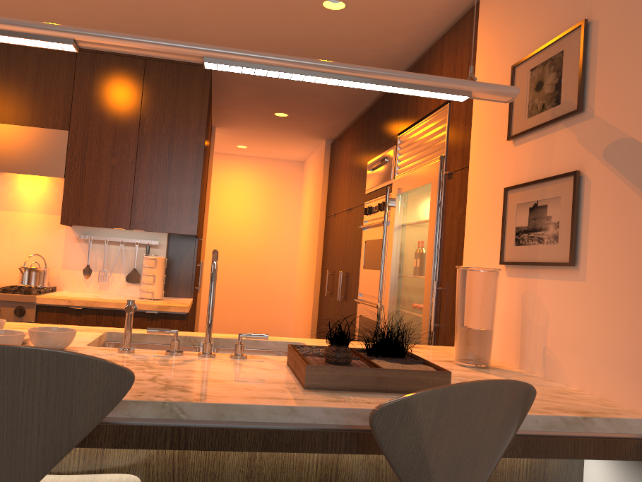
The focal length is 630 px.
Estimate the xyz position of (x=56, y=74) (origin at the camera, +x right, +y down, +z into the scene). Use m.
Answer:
(-1.76, -1.10, 4.16)

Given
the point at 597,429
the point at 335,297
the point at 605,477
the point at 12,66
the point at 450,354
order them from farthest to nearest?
the point at 335,297 → the point at 12,66 → the point at 450,354 → the point at 605,477 → the point at 597,429

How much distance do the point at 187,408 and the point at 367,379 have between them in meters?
0.48

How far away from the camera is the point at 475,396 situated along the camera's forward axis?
109 centimetres

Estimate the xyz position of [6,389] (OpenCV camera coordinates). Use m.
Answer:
(-0.56, 0.26, 1.11)

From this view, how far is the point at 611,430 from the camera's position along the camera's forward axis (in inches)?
59.5

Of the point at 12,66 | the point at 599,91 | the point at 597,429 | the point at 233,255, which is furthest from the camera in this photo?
the point at 233,255

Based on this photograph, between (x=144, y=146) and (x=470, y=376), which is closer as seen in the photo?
(x=470, y=376)

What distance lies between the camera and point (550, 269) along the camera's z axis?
6.85 ft

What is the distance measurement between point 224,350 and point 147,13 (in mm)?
2137

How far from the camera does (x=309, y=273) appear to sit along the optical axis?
7051 mm

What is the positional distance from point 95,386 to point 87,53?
3586mm

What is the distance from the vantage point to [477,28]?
297 cm

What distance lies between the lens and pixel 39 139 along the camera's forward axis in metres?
4.12

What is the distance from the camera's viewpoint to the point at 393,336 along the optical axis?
187cm

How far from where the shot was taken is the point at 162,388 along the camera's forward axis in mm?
1462

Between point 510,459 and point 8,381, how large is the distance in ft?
4.39

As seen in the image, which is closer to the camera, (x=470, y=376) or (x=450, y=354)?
(x=470, y=376)

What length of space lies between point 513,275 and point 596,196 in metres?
0.55

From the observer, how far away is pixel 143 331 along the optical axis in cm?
251

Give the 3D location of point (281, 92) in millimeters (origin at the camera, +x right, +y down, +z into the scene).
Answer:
(-317, -1190, 5003)

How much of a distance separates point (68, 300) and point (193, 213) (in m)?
0.98

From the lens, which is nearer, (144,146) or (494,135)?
(494,135)
